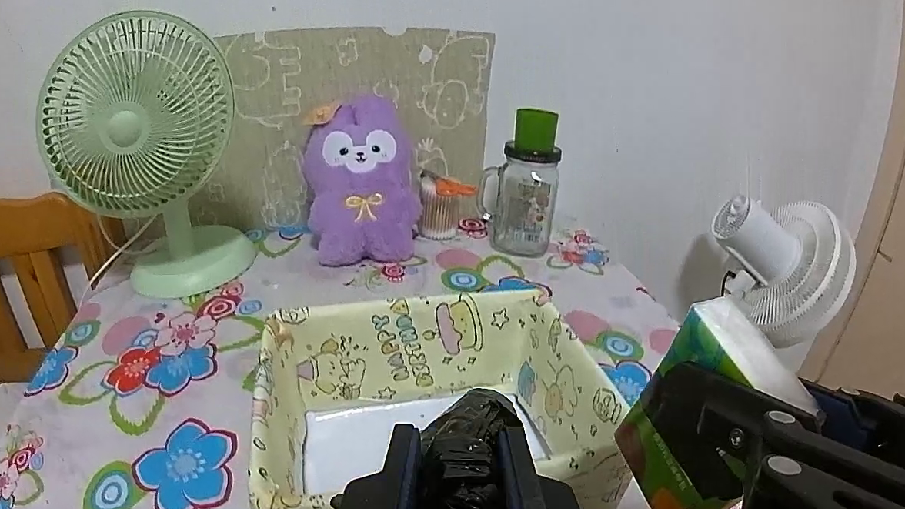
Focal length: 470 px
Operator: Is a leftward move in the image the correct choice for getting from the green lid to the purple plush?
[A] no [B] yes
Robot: B
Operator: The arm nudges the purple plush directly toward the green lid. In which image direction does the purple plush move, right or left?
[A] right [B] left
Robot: A
